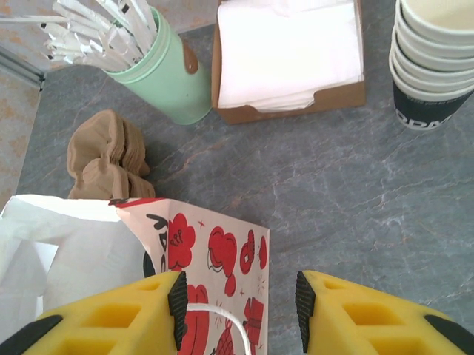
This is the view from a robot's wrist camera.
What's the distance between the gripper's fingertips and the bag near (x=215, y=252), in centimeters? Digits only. 16.8
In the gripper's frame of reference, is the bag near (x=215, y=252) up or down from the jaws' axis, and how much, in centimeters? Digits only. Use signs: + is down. 10.2
